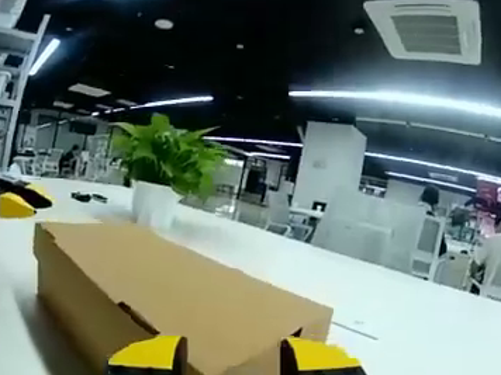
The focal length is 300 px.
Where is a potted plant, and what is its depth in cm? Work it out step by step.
Position in the image: (168, 162)
Edges: (131, 179), (224, 151)
Apparent size = sqrt((224 - 131)^2 + (179 - 151)^2) = 97 px
Actual size: about 28.9 cm
Depth = focal length * actual size / apparent size = 300 * 28.9 / 97 = 89.4 cm
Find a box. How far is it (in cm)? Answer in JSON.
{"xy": [118, 285], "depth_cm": 20.1}
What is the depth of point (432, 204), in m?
2.117
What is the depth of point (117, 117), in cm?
545.7
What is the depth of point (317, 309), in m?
0.220
